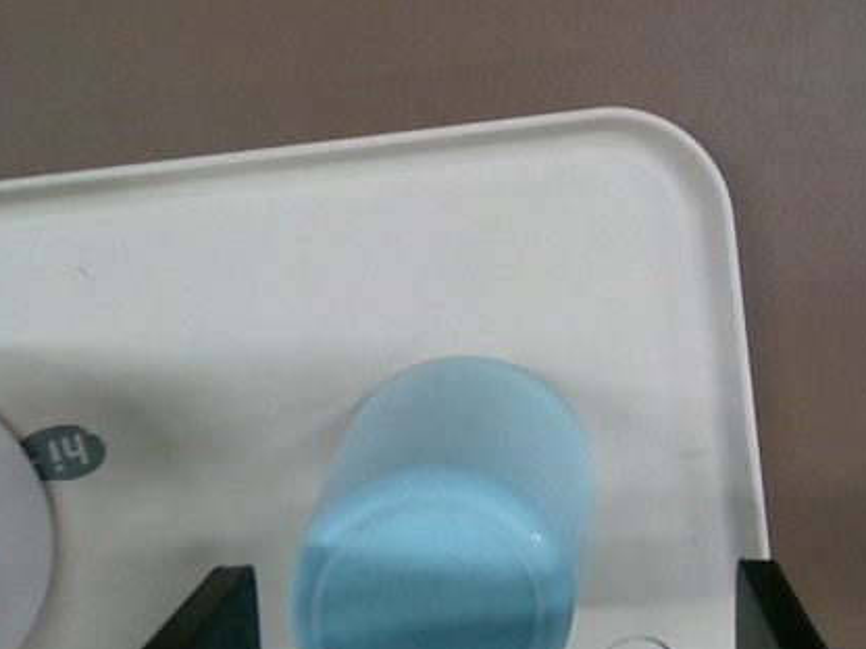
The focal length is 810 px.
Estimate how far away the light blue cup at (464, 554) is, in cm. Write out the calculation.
Actual size ≈ 5.3 cm
Endpoints: (312, 516), (577, 582)
Apparent size = sqrt((577 - 312)^2 + (582 - 516)^2) = 273 px
Distance = focal length * actual size / apparent size = 810 * 5.3 / 273 = 15.7 cm
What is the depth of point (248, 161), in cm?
23.0
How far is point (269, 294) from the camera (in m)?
0.232
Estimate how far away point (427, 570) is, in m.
0.150
